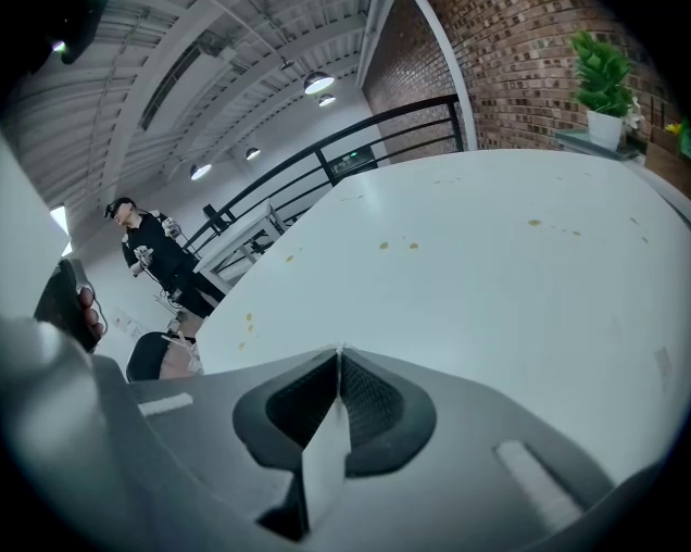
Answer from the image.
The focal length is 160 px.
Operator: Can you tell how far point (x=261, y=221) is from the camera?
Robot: Roughly 33.4 inches from the viewpoint.
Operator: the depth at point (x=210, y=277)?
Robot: 34.2 inches from the camera.
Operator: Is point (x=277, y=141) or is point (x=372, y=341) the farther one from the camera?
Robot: It would be point (x=277, y=141).
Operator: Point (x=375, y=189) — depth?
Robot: Around 12.4 inches.
